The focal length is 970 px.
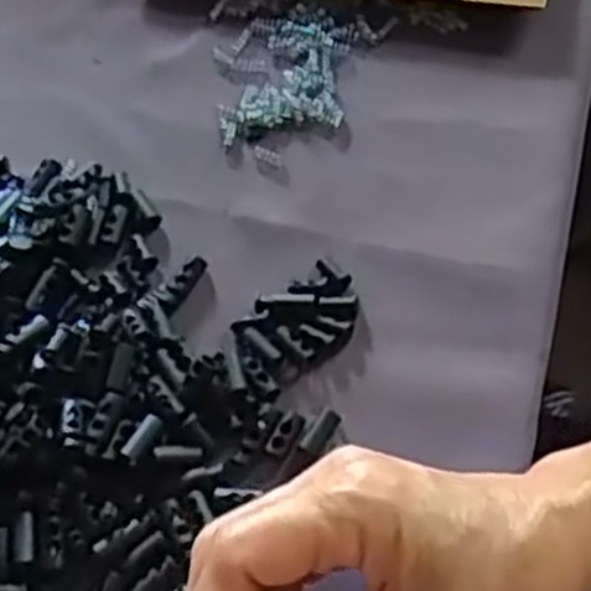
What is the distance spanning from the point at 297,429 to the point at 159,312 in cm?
7.6

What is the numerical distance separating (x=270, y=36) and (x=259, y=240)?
114 mm

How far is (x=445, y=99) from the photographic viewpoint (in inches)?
17.13

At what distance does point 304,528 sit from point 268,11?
0.934 feet

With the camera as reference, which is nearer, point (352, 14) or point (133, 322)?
point (133, 322)

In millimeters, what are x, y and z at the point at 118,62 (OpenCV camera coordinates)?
(-86, -114, 477)

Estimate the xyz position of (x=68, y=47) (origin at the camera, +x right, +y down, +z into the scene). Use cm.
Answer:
(-11.2, -12.4, 48.6)

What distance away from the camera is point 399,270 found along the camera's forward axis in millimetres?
400

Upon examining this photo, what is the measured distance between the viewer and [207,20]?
475mm

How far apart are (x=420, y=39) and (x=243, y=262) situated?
14.1cm

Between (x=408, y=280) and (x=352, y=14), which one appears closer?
(x=408, y=280)

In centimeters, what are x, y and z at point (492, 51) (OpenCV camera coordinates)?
(9.3, -11.5, 44.3)

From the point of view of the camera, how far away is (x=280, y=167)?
0.433 meters

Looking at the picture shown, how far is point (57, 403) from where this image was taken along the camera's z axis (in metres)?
0.383

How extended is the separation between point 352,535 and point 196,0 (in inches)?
11.90

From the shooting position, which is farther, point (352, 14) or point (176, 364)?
point (352, 14)

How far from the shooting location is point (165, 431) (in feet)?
1.220

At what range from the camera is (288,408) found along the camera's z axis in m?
0.381

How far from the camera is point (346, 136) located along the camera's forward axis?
0.436 m

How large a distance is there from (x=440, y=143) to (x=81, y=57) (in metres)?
0.185

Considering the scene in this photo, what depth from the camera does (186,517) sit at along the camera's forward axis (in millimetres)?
360
